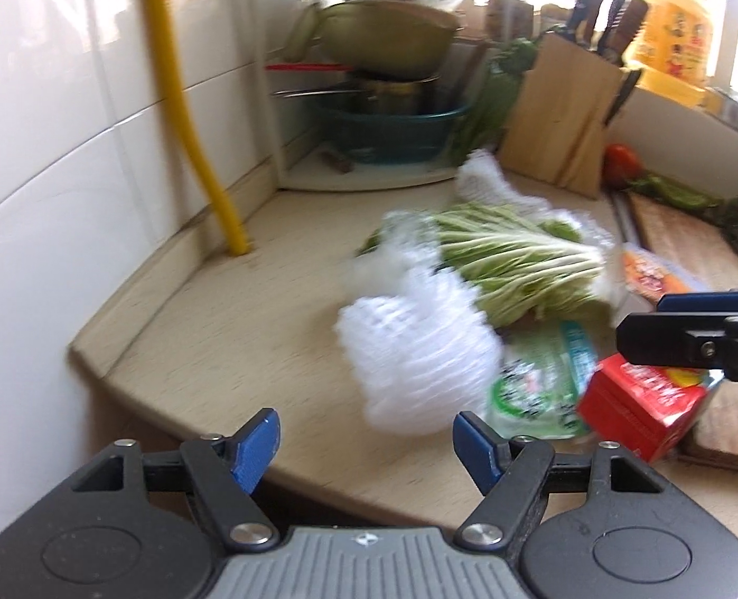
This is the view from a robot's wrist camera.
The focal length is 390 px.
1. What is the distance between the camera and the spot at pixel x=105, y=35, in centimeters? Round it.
20 cm
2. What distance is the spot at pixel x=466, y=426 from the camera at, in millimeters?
120 mm
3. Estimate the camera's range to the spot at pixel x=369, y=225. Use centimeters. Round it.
41 cm
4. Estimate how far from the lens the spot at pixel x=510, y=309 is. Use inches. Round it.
11 in
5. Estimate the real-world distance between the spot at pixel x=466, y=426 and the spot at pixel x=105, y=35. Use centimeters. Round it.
34 cm
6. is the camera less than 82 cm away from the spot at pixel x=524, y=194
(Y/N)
Y
